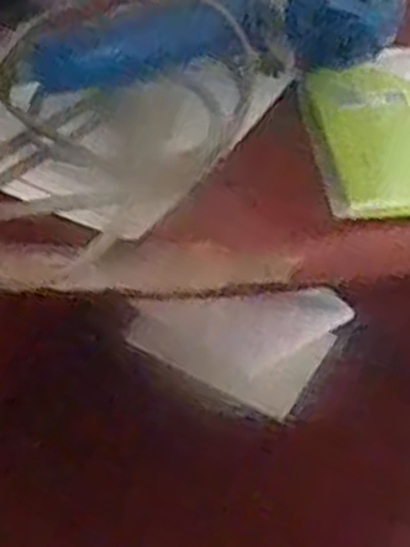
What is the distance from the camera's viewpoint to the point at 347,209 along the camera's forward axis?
1.035 feet

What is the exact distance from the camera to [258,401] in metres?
0.652

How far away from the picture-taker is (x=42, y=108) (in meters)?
0.351

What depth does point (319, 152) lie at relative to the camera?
33.8 cm

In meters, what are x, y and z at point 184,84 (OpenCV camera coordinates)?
(-0.008, -0.078, 0.347)

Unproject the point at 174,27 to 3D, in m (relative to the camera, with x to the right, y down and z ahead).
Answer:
(-0.013, -0.103, 0.349)

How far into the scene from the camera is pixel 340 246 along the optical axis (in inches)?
12.54

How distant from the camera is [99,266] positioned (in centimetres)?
30.4

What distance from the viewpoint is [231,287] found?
1.036 feet

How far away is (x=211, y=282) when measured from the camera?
31.4 cm

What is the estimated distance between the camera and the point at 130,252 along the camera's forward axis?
11.98 inches

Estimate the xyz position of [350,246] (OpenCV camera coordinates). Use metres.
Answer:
(0.055, -0.010, 0.320)
